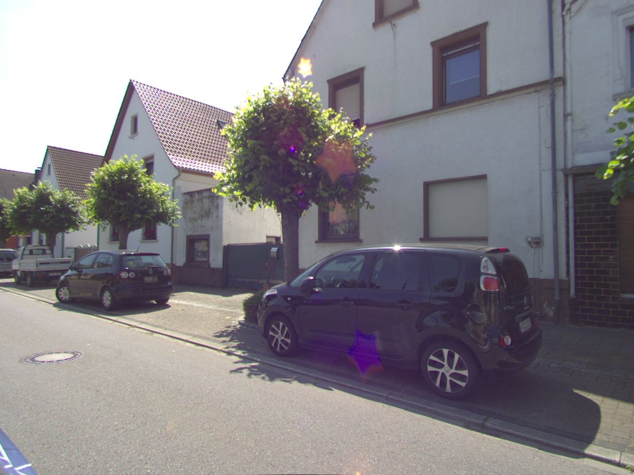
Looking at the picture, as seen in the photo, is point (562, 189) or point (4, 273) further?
point (4, 273)

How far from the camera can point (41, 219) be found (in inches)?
784

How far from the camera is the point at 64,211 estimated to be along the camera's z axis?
19.8m

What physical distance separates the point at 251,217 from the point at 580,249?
1201 cm

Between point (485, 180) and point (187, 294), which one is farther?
point (187, 294)

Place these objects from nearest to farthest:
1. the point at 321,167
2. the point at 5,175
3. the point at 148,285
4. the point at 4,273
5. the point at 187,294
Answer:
1. the point at 321,167
2. the point at 148,285
3. the point at 187,294
4. the point at 4,273
5. the point at 5,175

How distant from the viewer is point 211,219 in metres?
16.3

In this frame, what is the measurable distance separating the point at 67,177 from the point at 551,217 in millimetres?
32083

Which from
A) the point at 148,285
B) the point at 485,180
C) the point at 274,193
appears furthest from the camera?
the point at 148,285

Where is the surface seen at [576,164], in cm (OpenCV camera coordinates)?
(529, -146, 824)

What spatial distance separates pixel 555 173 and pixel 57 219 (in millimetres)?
21121

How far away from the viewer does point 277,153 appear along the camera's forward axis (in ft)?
27.1

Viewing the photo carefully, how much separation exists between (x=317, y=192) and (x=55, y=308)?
26.3 ft

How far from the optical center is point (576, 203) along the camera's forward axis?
8157mm

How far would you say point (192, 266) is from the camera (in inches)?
665

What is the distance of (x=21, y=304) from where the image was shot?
1142 cm

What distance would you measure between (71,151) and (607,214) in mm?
35943

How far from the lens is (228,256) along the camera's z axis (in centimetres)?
1563

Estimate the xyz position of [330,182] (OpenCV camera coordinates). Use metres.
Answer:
(0.28, -1.10, 8.13)

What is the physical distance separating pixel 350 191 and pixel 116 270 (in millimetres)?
6264

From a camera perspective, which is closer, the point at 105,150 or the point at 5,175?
the point at 105,150

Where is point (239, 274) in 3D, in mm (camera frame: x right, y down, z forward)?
(-3001, 1371, 15160)

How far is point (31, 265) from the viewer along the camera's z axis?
16242mm
